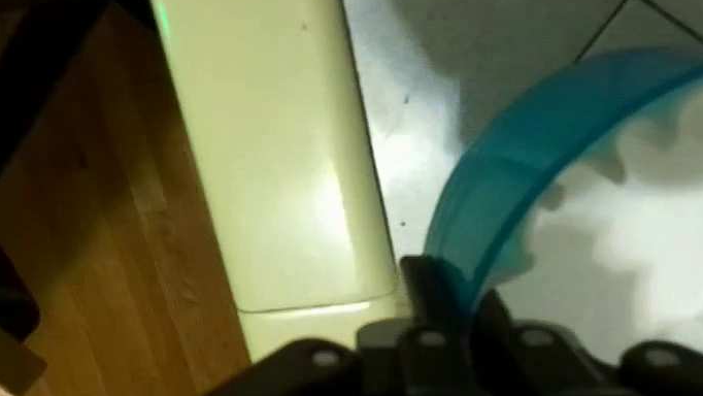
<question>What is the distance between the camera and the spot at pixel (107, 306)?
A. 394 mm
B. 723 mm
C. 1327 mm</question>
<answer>C.</answer>
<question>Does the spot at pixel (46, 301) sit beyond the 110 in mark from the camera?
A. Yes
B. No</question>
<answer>B.</answer>
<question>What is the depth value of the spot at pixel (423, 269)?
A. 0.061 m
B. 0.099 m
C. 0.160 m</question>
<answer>C.</answer>
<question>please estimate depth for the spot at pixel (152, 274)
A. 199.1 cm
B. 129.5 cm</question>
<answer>B.</answer>
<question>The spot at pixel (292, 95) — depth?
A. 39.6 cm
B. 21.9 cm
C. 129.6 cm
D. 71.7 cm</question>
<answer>B.</answer>
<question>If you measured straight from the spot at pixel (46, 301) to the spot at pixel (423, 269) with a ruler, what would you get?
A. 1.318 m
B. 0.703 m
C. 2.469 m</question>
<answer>A.</answer>
